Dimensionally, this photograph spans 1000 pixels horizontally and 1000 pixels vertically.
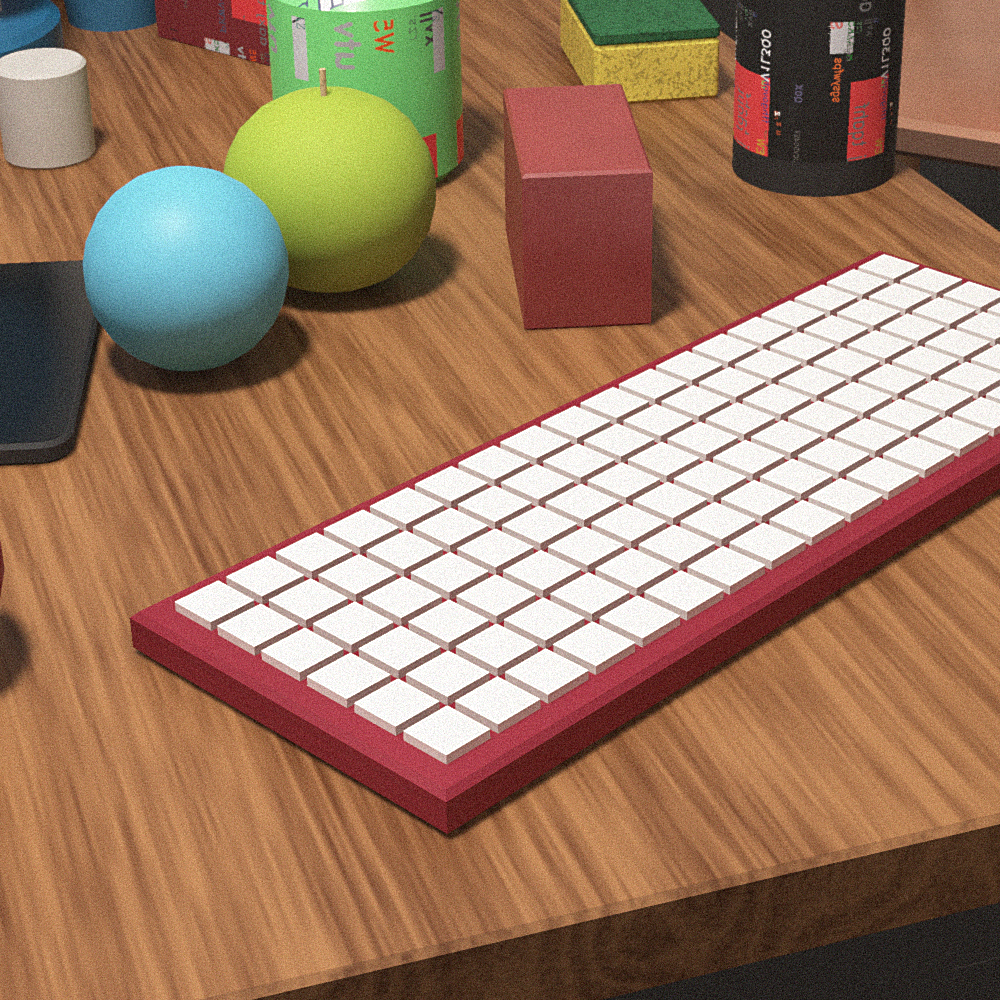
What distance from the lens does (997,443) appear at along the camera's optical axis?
749mm

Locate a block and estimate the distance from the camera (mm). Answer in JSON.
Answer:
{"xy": [577, 207], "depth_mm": 841}

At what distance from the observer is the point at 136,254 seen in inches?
31.33

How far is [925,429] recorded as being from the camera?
2.468ft

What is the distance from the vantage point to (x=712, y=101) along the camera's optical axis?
1.08 meters

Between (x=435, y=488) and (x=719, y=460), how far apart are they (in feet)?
0.30

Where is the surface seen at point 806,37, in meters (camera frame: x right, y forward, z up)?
(0.124, 0.943, 0.187)

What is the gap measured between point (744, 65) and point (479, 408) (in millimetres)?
244

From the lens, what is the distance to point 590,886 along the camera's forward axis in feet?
1.90

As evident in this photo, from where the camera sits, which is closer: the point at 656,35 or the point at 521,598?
the point at 521,598

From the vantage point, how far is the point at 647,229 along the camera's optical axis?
84.7cm

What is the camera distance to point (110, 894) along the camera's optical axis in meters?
0.58

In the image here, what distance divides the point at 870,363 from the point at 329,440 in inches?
7.32

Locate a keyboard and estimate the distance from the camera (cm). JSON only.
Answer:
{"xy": [607, 543], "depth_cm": 69.2}

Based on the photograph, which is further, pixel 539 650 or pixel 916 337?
pixel 916 337

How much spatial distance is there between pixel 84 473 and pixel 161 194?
0.336 ft

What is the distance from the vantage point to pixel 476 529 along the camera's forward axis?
0.70 meters

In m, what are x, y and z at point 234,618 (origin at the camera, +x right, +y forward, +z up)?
(-0.075, 0.660, -0.033)

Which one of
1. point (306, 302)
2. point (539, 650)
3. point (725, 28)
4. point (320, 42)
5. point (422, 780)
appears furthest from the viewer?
point (725, 28)
